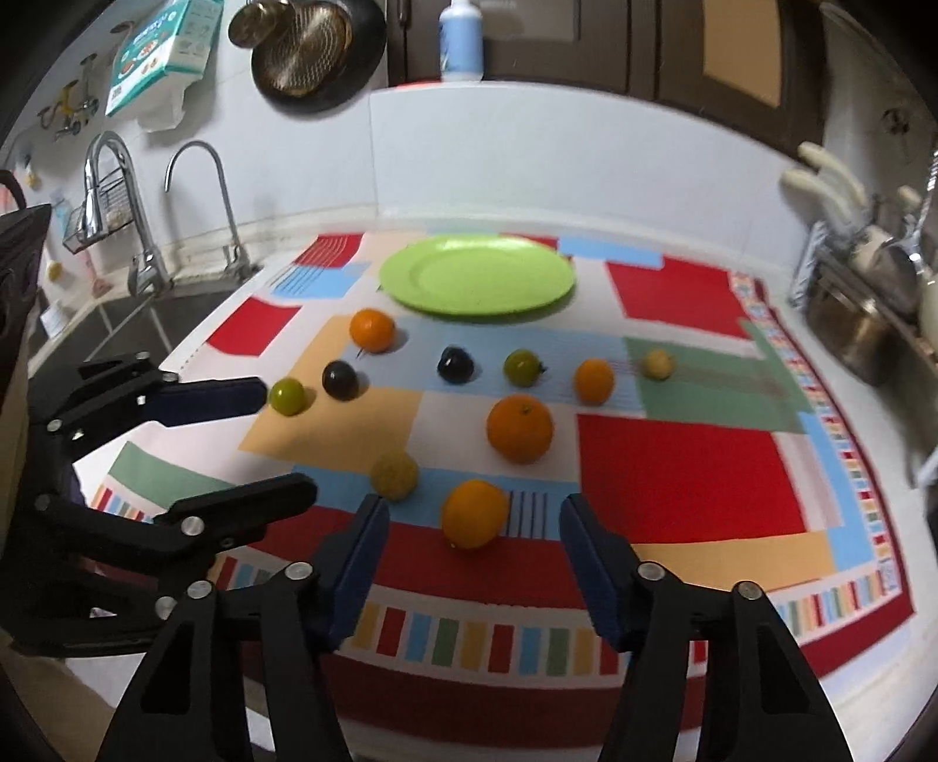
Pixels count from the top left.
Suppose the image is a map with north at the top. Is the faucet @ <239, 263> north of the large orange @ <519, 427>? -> yes
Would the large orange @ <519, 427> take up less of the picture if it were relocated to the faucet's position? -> yes
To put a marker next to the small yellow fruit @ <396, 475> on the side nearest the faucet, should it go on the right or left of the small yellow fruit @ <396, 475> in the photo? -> left
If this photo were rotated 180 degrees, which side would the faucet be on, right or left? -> right
